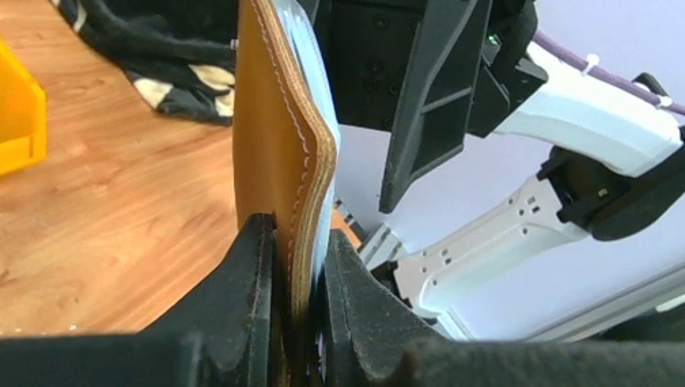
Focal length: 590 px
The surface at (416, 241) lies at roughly 101 centimetres from the camera.
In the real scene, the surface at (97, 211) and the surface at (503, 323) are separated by 68 centimetres, point to point.
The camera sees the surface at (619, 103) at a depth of 43 centimetres.
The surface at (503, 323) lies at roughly 99 centimetres from the camera.
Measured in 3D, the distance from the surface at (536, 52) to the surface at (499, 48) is 8 centimetres.
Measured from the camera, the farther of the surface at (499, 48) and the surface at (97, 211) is the surface at (97, 211).
